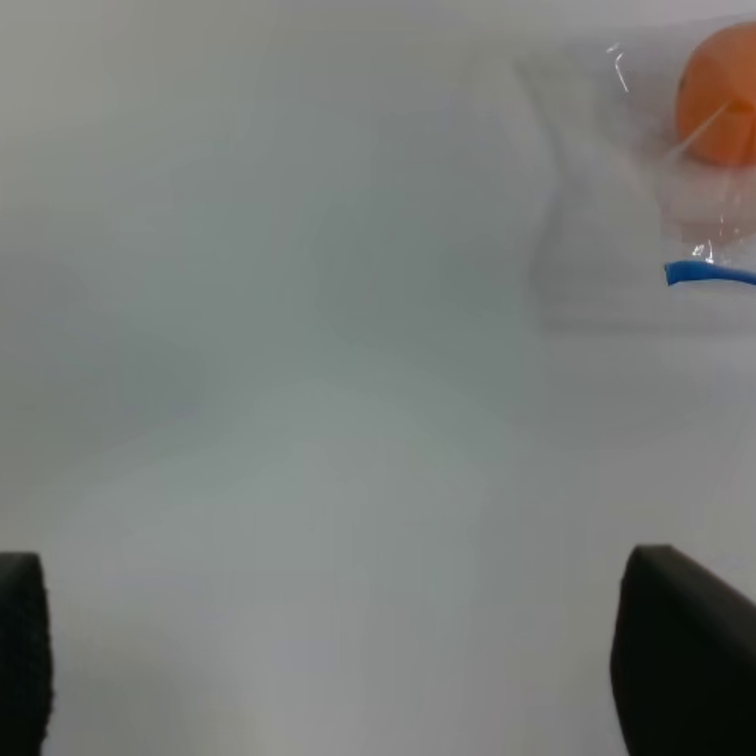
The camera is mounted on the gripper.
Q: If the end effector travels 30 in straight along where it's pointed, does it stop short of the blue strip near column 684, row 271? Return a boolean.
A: False
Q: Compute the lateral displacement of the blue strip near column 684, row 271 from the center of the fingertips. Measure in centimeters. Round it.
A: 15 cm to the right
